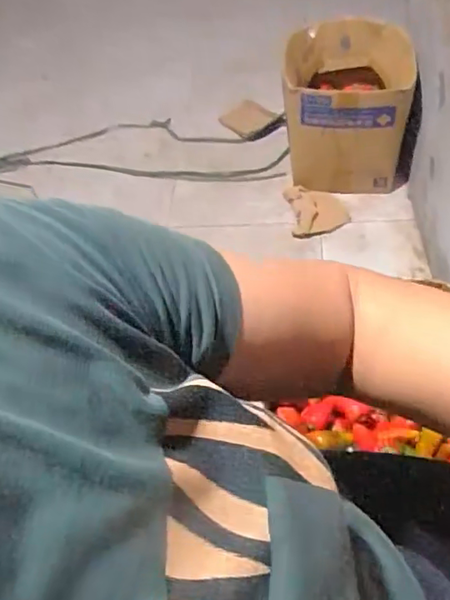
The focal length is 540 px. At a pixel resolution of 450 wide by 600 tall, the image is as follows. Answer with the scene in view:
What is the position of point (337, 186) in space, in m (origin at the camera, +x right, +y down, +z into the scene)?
(0.301, -0.304, 1.419)

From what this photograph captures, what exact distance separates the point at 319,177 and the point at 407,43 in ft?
1.359

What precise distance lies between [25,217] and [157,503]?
11.6cm

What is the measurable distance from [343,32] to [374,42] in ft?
0.292

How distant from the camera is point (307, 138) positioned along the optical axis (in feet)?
4.472

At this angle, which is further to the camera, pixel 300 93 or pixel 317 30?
pixel 317 30

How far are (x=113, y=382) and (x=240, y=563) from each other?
0.078 metres

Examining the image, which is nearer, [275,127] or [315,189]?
[315,189]

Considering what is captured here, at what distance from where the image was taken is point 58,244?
205mm

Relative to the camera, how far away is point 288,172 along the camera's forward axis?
1553 millimetres

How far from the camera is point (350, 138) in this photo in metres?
1.325

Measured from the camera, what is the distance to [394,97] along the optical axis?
1223 mm

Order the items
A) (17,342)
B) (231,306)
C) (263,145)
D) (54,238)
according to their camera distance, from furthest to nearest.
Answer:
(263,145) → (231,306) → (54,238) → (17,342)

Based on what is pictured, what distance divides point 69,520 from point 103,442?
1.01 inches

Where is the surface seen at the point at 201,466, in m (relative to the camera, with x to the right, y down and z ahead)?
(-0.009, 0.062, 0.207)

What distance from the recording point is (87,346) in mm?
193

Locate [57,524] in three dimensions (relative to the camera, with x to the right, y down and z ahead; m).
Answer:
(-0.051, 0.068, 0.169)

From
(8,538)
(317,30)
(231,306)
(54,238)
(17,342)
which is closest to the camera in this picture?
(8,538)

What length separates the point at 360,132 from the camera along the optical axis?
4.274 ft

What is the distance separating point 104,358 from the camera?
0.194 m

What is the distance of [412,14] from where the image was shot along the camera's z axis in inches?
51.95

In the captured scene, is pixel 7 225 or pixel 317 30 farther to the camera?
pixel 317 30

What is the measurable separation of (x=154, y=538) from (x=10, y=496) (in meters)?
0.050
